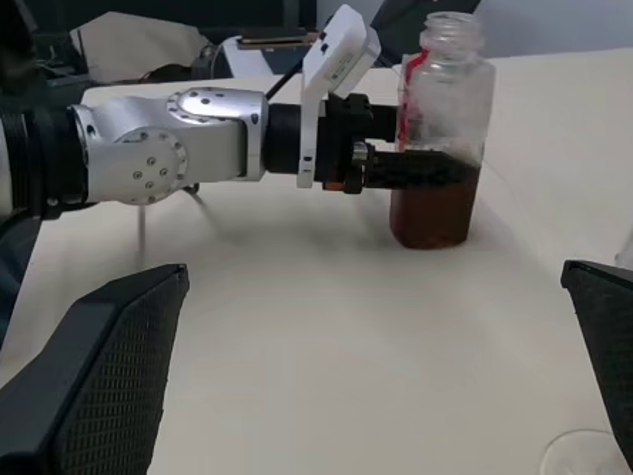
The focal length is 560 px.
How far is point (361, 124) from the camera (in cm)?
37.3
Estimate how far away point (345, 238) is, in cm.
41.9
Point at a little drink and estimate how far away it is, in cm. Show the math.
Pixel: (432, 203)
Opposite edges: (434, 247), (454, 13)
Size in pixels = √((454 − 434)² + (247 − 13)²) = 235 px
Real size ≈ 16.1 cm
Depth = focal length × real size ÷ size in pixels = 560 × 16.1 ÷ 235 = 38.4 cm
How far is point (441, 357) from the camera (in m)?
0.326
